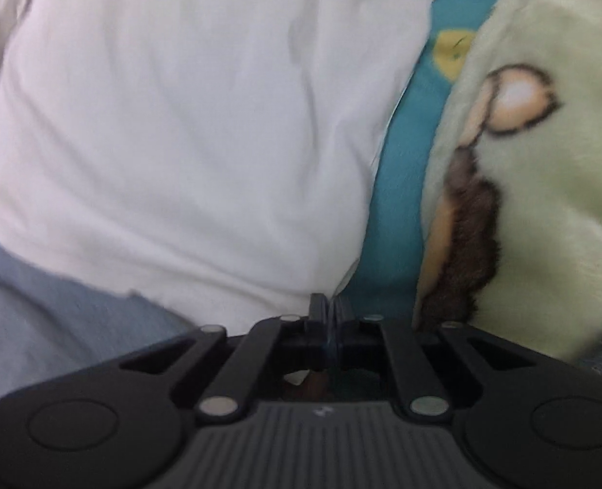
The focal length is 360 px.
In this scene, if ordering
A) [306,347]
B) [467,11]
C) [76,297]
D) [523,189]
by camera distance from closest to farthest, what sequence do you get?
[306,347] → [523,189] → [76,297] → [467,11]

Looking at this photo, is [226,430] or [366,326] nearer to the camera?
[226,430]

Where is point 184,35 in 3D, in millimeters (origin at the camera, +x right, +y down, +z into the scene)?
(-88, -150, 221)

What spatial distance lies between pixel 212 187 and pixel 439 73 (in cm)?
19.2

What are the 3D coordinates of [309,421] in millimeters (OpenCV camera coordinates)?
(1, 30, 55)

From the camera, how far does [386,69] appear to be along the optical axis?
0.238 m

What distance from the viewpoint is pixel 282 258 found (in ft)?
0.733

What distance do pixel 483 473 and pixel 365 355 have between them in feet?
0.188

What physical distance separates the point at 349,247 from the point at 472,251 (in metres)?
0.095

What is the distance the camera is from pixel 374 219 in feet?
0.792

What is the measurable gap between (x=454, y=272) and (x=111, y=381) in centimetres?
14.0

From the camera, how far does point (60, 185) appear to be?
222mm

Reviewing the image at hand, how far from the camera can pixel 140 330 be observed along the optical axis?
8.31 inches

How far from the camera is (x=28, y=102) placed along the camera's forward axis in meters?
0.220

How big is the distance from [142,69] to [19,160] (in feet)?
0.432

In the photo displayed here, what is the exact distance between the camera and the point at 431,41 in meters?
0.245

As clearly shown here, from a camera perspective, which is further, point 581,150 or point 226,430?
point 581,150

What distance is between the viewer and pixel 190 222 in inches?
8.74

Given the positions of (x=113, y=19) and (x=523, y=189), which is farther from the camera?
(x=113, y=19)

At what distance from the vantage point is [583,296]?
0.105 metres

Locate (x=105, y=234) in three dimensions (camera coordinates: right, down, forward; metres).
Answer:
(-0.133, -0.005, 0.220)

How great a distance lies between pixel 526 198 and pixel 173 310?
206 mm

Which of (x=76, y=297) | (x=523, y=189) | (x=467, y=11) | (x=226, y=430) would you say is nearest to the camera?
(x=226, y=430)
